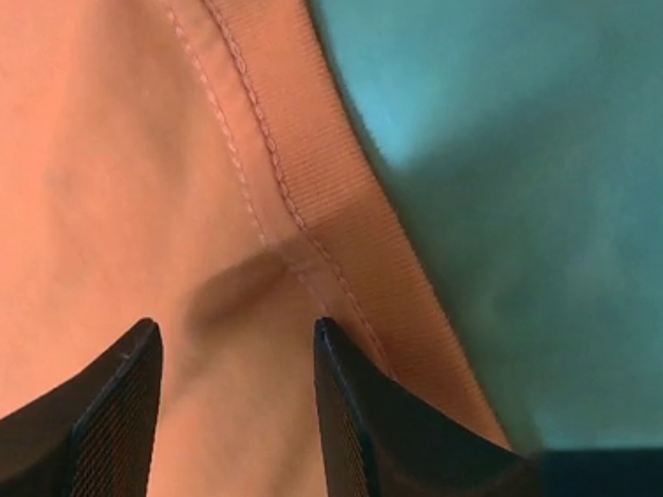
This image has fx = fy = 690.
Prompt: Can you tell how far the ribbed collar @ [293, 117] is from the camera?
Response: Maybe 13.9 centimeters.

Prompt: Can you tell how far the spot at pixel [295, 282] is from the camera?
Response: Maybe 15.0 centimeters.

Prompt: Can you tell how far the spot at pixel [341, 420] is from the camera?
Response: Maybe 10.3 centimeters.

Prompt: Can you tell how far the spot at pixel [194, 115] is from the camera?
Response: Maybe 14.8 centimeters.

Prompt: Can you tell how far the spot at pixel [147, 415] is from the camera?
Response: Maybe 12.8 centimeters.

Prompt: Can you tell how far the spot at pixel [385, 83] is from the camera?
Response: Maybe 13.2 centimeters.

